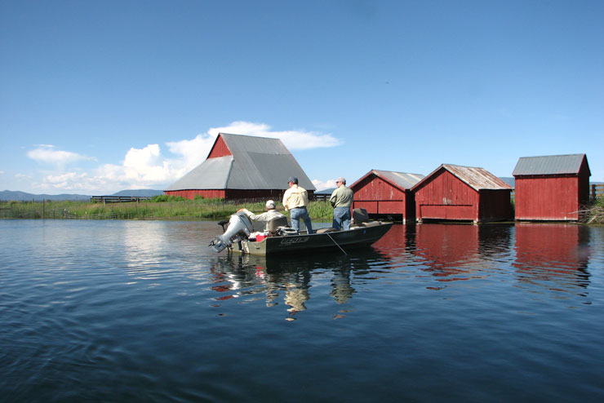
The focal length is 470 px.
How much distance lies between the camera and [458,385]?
5148mm

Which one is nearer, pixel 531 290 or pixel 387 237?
pixel 531 290

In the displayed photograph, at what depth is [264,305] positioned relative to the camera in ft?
29.3

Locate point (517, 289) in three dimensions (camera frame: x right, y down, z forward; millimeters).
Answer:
(4782, 1943, 10312)

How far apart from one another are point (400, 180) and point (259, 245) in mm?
25081

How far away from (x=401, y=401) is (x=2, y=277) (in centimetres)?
1178

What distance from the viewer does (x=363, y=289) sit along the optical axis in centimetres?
1050

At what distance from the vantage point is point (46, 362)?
5.86m

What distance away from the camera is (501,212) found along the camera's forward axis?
36469 millimetres

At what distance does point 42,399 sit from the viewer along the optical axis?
4883 mm

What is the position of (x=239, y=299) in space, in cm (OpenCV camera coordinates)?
(-127, 201, 950)

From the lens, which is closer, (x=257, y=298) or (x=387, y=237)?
(x=257, y=298)

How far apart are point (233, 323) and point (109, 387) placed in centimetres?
270

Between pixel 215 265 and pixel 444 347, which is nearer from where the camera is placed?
pixel 444 347

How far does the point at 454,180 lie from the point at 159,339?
30864mm

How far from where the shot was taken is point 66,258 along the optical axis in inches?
647

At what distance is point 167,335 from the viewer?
7000 millimetres

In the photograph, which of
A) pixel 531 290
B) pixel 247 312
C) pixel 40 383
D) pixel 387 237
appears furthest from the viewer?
pixel 387 237

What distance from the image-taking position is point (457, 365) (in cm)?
571

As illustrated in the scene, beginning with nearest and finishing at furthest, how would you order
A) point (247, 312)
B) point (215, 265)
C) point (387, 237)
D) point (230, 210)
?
1. point (247, 312)
2. point (215, 265)
3. point (387, 237)
4. point (230, 210)

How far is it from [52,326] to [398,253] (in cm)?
1251

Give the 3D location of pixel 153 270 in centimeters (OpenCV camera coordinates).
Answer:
(-435, 201, 1359)

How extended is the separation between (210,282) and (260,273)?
173 cm
